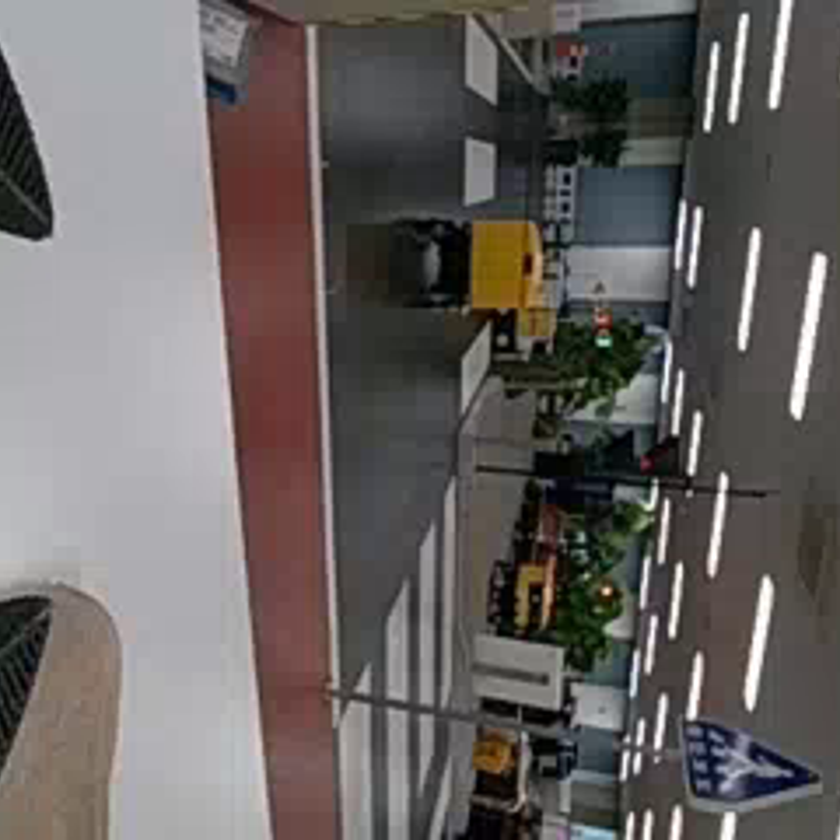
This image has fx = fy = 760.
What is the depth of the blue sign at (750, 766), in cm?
283.6
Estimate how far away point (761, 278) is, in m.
7.488
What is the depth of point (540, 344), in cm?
893.0
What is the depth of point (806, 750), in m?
5.055
